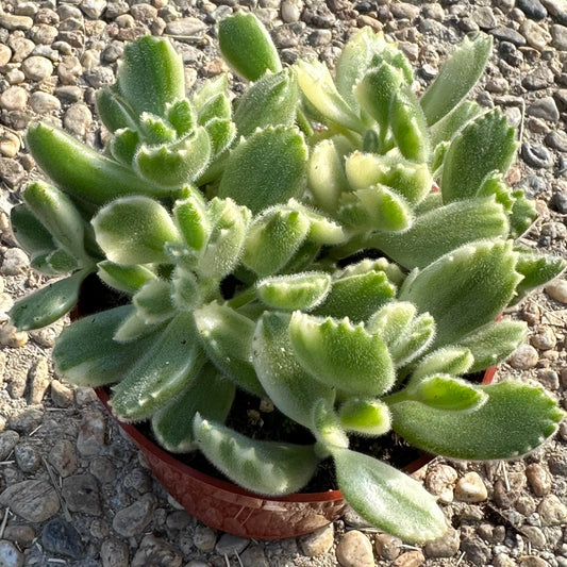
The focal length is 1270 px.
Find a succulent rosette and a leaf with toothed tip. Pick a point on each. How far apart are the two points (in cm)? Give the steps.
Succulent rosette: pixel (296, 264), depth: about 34.7 cm
Leaf with toothed tip: pixel (481, 423), depth: about 33.2 cm
Gap across the image: about 6.4 cm
Depth gap = 34.7 - 33.2 = 1.5 cm
Straight-line distance = sqrt(gap across the image^2 + depth gap^2) = sqrt(6.4^2 + 1.5^2) = 6.6 cm
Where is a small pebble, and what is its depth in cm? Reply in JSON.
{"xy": [318, 542], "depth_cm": 43.4}
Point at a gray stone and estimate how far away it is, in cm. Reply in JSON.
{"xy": [156, 553], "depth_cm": 43.1}
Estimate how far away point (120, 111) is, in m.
0.36
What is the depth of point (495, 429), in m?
0.33
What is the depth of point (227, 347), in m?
0.33
